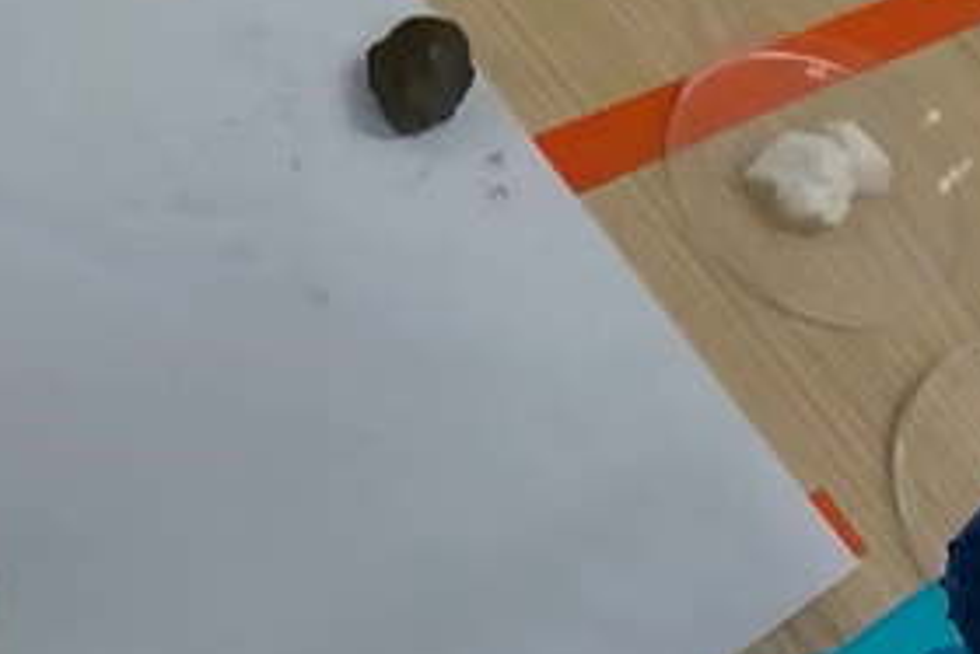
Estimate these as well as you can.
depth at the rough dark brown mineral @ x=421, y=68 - 33 cm.
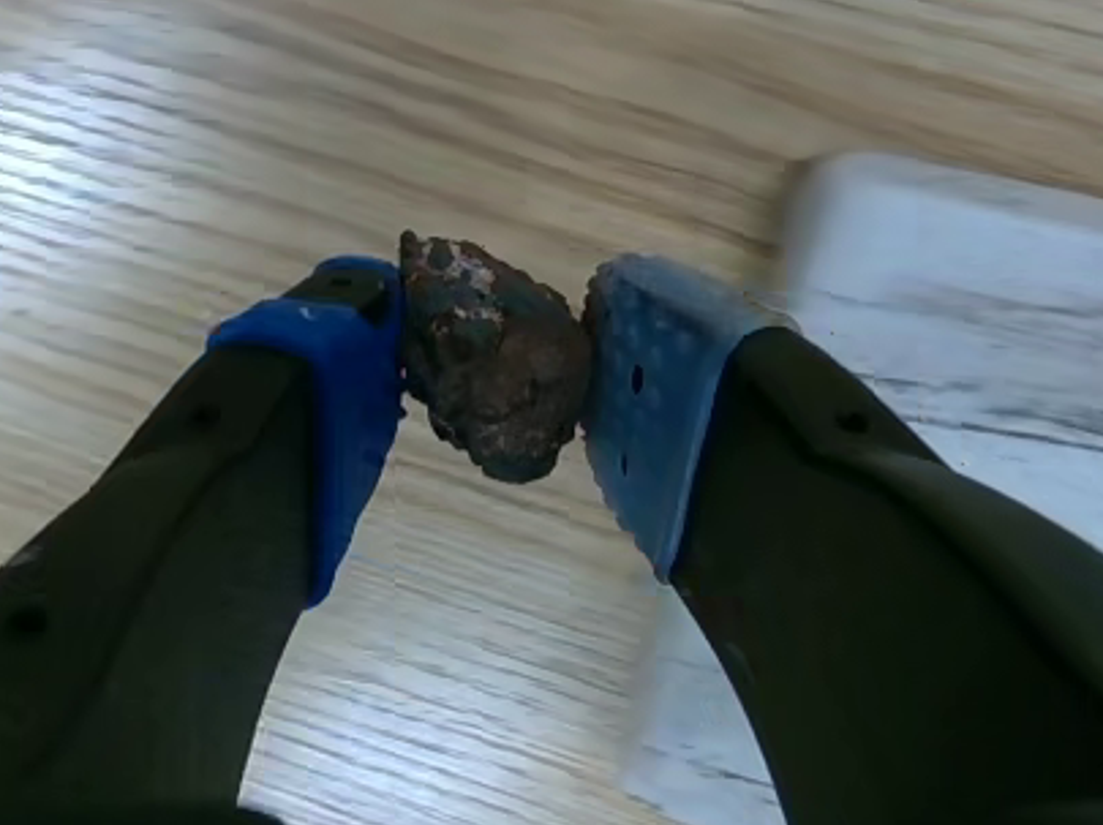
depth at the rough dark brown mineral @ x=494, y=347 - 13 cm.
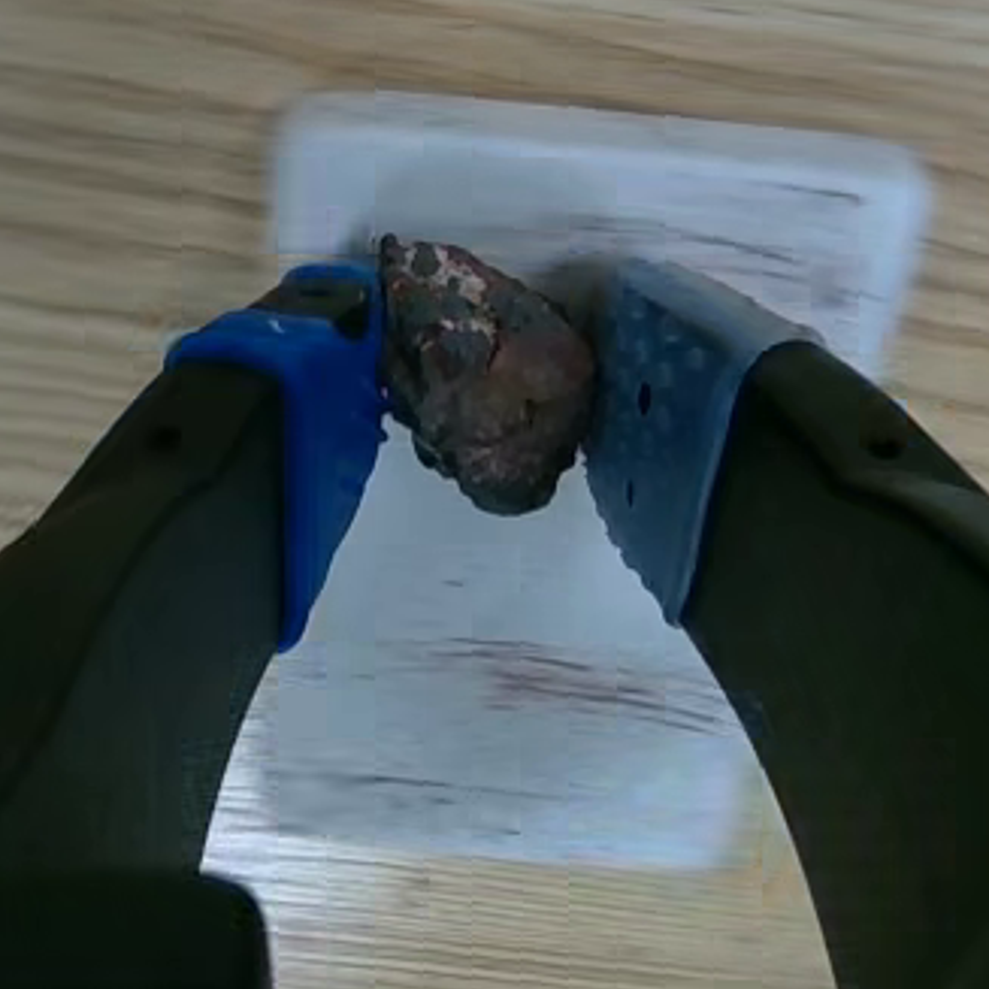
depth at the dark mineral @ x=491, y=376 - 13 cm.
